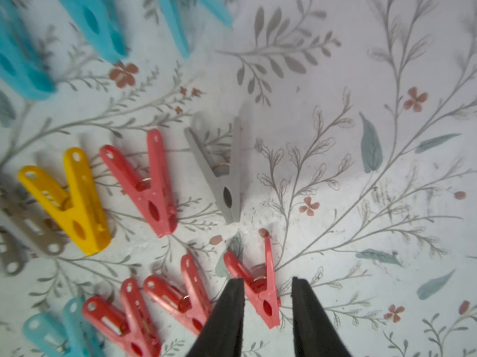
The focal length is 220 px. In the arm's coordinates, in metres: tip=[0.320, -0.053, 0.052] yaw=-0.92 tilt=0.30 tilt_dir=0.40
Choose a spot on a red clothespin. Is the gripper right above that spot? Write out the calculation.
Red clothespin: at (262, 294)
Going straight down, the gripper lands at: (263, 242)
Gap right in the image ≈ -0.002 m
Gap up in the image ≈ -0.029 m
Image right, in the arm's axes = (cos(yaw), sin(yaw)) = (cos(-0.92), sin(-0.92)) = (0.606, -0.796)
Image up, in the arm's axes = (-sin(yaw), cos(yaw)) = (0.796, 0.606)
Move = gap right × image right + gap up × image up = -0.002 × (0.606, -0.796) + (-0.029) × (0.796, 0.606) = (-0.024, -0.016) m
Goal = tip + move = (0.320, -0.053) + (-0.024, -0.016) = (0.296, -0.069) m
Length of the move = √((-0.024)² + (-0.016)²) = 0.029 m
Lined up (within 0.02 m)? 0.029 ≥ 0.02, so no
